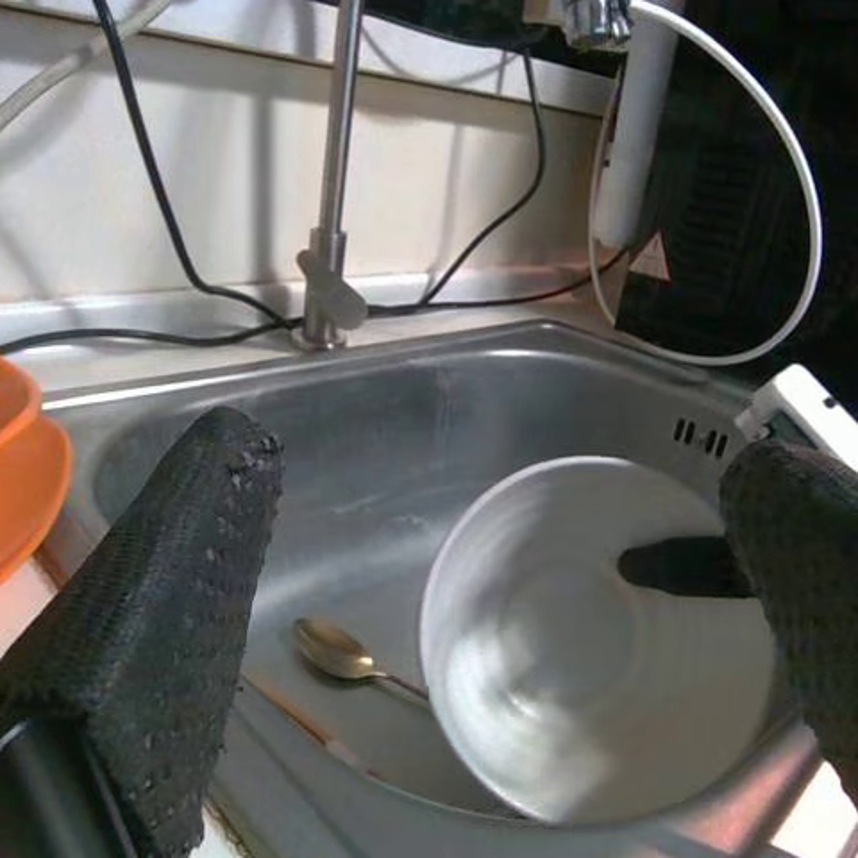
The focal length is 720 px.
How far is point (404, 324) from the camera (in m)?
0.639
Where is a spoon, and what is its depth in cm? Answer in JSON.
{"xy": [328, 647], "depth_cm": 48.6}
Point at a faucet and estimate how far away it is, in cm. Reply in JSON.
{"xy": [335, 308], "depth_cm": 51.0}
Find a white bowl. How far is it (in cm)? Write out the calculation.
Location: (594, 696)
Endpoints: (435, 712), (682, 598)
Size in the image = √((682 − 435)² + (712 − 598)²) = 272 px
Real size ≈ 12.6 cm
Distance = focal length × real size ÷ size in the image = 720 × 12.6 ÷ 272 = 33.4 cm
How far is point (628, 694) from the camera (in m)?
0.333
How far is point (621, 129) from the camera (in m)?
0.674
